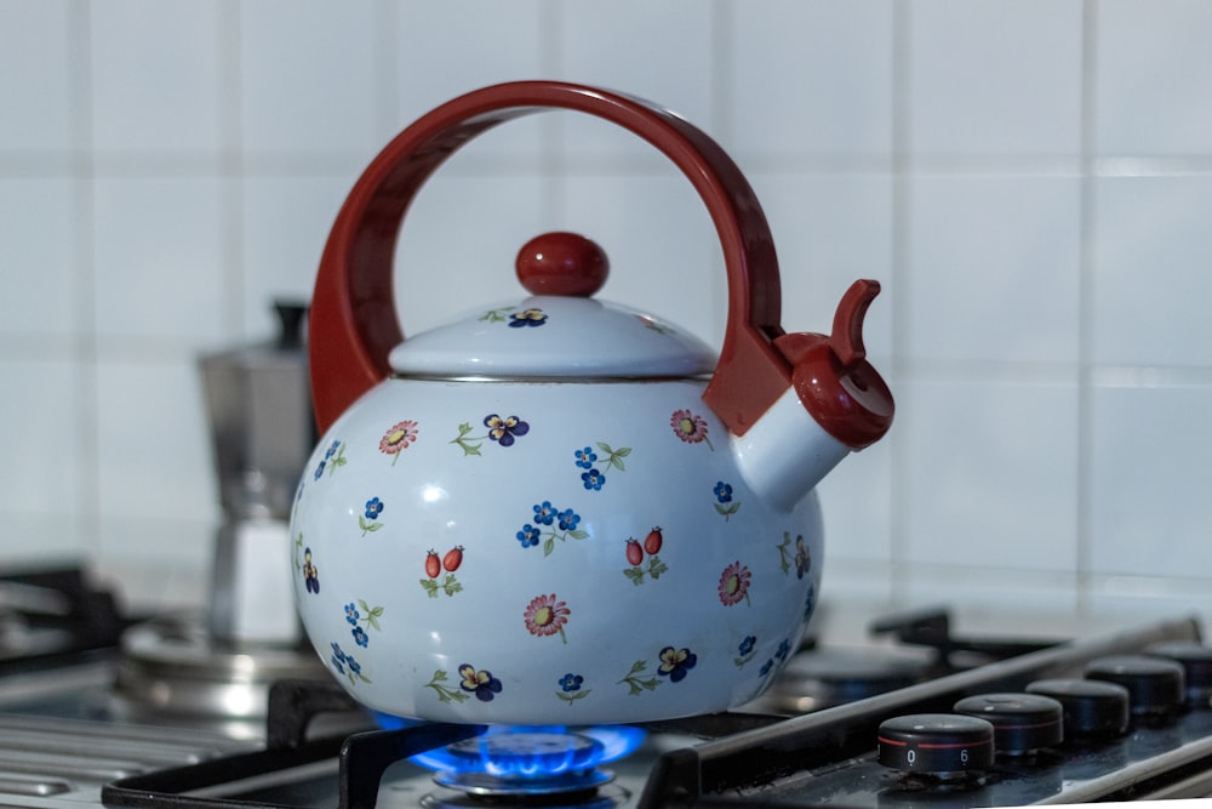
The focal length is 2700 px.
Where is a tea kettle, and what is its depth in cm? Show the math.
Location: (566, 460)
Endpoints: (426, 717), (731, 164)
Apparent size = √((731 - 426)² + (717 - 164)²) = 632 px
True size ≈ 21.8 cm
Depth = focal length · true size / apparent size = 2700 · 21.8 / 632 = 93.1 cm
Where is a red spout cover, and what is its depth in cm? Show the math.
Location: (841, 374)
Endpoints: (842, 296), (853, 449)
Apparent size = √((853 - 842)² + (449 - 296)²) = 153 px
True size ≈ 5.2 cm
Depth = focal length · true size / apparent size = 2700 · 5.2 / 153 = 91.8 cm
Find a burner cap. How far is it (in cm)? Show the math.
Location: (846, 676)
Endpoints: (770, 690), (933, 660)
Apparent size = √((933 - 770)² + (690 - 660)²) = 166 px
True size ≈ 7.4 cm
Depth = focal length · true size / apparent size = 2700 · 7.4 / 166 = 120.4 cm
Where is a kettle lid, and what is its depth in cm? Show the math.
Location: (556, 328)
Endpoints: (392, 352), (699, 340)
Apparent size = √((699 - 392)² + (352 - 340)²) = 307 px
True size ≈ 11.0 cm
Depth = focal length · true size / apparent size = 2700 · 11.0 / 307 = 96.7 cm
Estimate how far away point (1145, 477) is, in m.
1.370
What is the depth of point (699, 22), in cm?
146.4
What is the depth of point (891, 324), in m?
1.427
